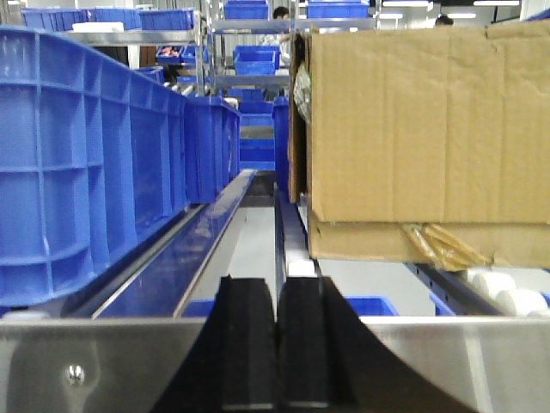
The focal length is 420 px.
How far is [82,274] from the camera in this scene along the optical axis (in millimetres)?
281

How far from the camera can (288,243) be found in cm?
42.0

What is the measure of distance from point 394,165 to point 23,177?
256mm

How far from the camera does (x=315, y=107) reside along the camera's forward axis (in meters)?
0.342

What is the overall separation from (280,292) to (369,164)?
0.824 feet

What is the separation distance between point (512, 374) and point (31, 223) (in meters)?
0.261

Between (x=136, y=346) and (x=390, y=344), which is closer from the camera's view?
(x=136, y=346)

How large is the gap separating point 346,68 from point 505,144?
0.134 m

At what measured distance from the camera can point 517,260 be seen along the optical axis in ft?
1.116

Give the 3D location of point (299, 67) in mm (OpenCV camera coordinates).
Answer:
(18, -105, 355)

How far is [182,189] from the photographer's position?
58.9 cm

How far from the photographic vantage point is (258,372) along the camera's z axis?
3.07 inches

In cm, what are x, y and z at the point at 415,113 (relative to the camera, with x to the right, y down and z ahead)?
(10.7, -6.3, 33.4)

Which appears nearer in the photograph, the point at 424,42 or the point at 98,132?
the point at 98,132

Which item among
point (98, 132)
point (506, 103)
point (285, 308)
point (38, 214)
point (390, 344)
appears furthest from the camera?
point (506, 103)

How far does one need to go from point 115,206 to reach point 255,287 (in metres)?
0.264

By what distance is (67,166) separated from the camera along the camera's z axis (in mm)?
265

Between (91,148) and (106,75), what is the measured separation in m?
0.059

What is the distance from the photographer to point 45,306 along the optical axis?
9.96 inches

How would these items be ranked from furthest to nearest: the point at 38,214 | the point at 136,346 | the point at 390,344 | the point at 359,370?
the point at 38,214
the point at 390,344
the point at 136,346
the point at 359,370

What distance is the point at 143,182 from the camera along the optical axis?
0.422 m

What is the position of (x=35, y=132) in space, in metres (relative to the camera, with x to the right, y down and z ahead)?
(-0.137, -0.035, 0.243)

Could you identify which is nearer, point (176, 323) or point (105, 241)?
point (176, 323)
